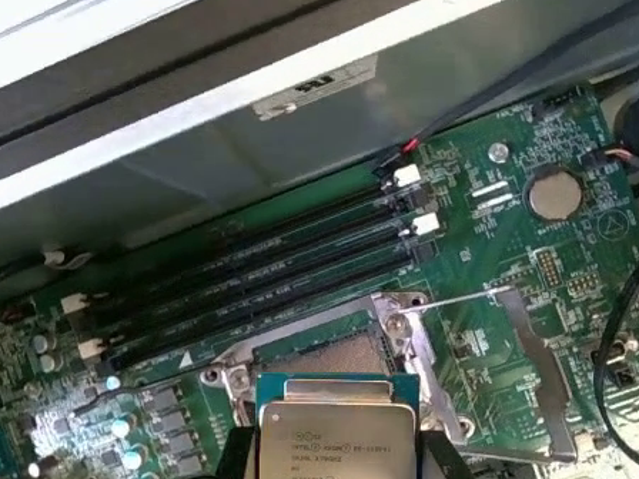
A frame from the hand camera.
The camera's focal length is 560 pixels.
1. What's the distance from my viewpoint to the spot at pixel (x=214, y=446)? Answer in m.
0.241 m
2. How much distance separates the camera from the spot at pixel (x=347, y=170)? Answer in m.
0.243 m
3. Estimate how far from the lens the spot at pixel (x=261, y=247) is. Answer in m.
0.243 m
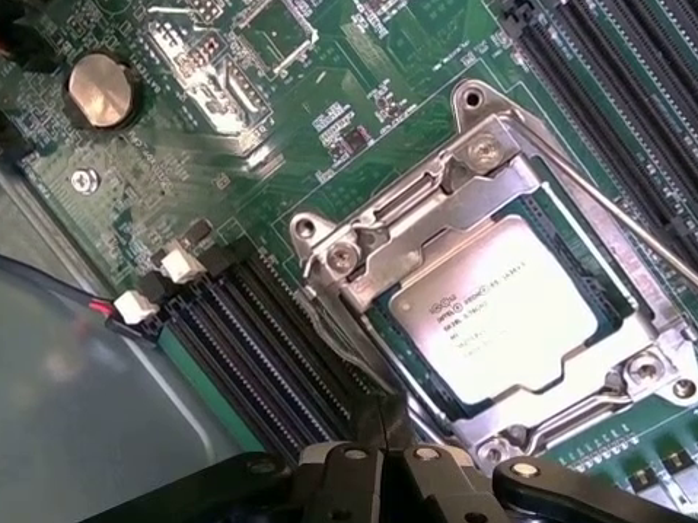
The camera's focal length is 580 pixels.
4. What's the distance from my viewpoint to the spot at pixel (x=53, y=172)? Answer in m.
0.174 m
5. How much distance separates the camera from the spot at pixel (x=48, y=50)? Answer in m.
0.163 m
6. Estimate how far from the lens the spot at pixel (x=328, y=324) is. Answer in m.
0.166 m
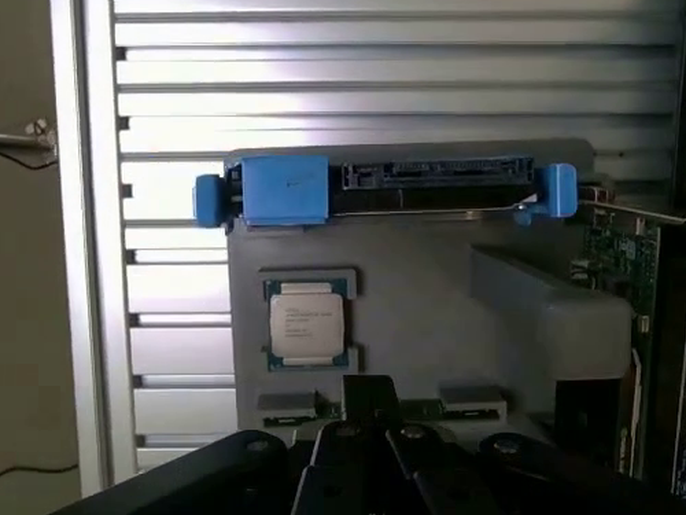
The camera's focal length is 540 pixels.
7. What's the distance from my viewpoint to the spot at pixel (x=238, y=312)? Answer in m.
0.320 m
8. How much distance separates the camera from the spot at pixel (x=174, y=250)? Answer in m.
0.321 m
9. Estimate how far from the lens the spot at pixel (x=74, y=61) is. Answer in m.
0.298 m
